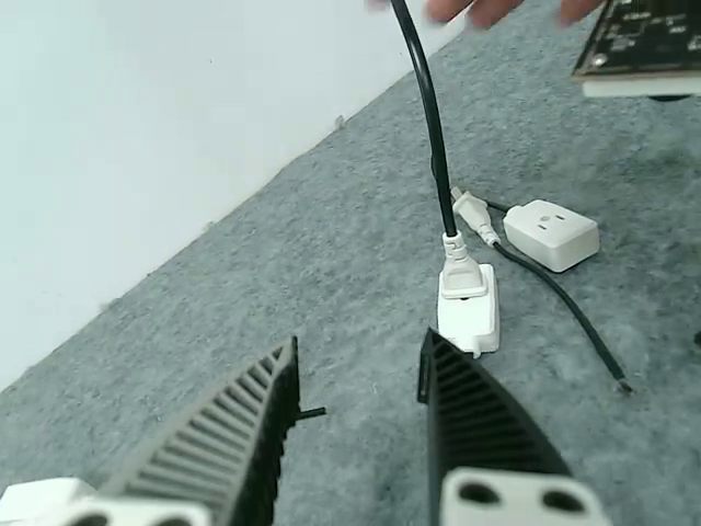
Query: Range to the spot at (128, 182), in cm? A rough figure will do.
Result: Approximately 44 cm
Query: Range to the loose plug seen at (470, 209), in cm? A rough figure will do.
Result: Approximately 32 cm
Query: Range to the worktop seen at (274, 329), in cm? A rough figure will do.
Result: Approximately 33 cm
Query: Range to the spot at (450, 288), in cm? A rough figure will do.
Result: Approximately 26 cm
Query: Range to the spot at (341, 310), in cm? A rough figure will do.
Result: Approximately 32 cm
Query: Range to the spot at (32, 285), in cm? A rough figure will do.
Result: Approximately 41 cm
